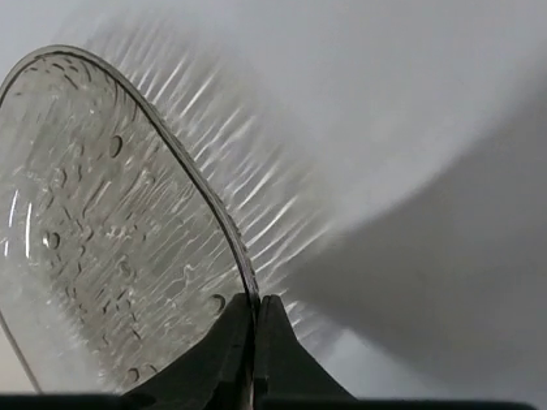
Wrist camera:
<question>Between pixel x=533, y=400 and pixel x=215, y=63, how much farther out is the latter, in millimetres? Reply in plain English.</question>
<answer>Behind pixel x=533, y=400, at a greater camera distance, sits pixel x=215, y=63, by 38 millimetres.</answer>
<question>Answer this for the image: pixel x=379, y=156 closer to the camera than pixel x=180, y=17? (yes/no)</question>
<answer>yes</answer>
<question>Is pixel x=133, y=17 or pixel x=422, y=67 the nearer one? Reply in plain English.</question>
<answer>Of pixel x=133, y=17 and pixel x=422, y=67, the shallower in depth is pixel x=422, y=67.</answer>
<question>Say the depth of pixel x=193, y=147. Answer in millimetres. Reply in plain English.</question>
<answer>In this image, the depth of pixel x=193, y=147 is roughly 170 millimetres.</answer>
<question>Estimate, in the real 3D scene, the distance from pixel x=533, y=400 to pixel x=215, y=63. Answer in millimetres. Reply in plain English.</question>
<answer>The Euclidean distance from pixel x=533, y=400 to pixel x=215, y=63 measures 127 millimetres.</answer>
<question>So how far is pixel x=422, y=67 from pixel x=180, y=17, in millimetres? Reply in plain English.</question>
<answer>Straight-line distance, pixel x=422, y=67 to pixel x=180, y=17: 80 millimetres.</answer>
